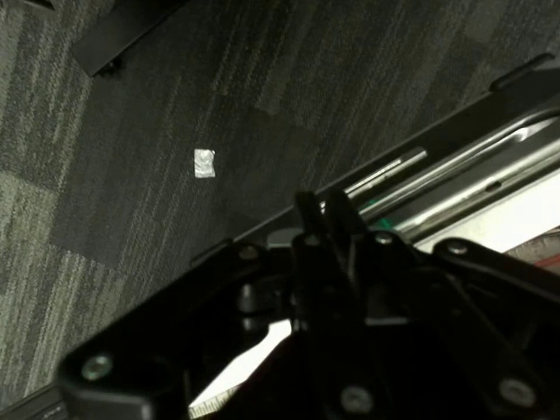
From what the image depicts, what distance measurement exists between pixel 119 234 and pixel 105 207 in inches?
3.70

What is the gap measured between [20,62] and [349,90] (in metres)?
0.970

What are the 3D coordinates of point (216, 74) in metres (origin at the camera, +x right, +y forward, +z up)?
(-0.184, 1.233, 0.392)

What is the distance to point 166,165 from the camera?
1296 mm

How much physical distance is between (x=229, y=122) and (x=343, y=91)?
341 millimetres

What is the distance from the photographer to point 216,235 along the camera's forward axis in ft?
4.383

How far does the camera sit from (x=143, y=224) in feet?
4.400

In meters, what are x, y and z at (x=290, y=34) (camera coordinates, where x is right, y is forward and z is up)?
(0.027, 1.196, 0.488)

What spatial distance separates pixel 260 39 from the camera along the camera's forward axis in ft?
3.948

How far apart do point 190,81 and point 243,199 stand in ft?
1.240

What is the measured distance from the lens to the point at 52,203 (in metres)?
1.341

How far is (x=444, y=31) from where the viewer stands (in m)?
1.179

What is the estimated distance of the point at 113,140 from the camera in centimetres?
128.4

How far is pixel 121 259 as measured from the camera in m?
1.374

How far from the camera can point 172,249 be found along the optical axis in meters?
1.355

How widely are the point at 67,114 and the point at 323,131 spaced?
2.516 feet

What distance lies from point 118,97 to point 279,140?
0.493m

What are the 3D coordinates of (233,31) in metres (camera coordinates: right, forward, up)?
(-0.133, 1.204, 0.504)
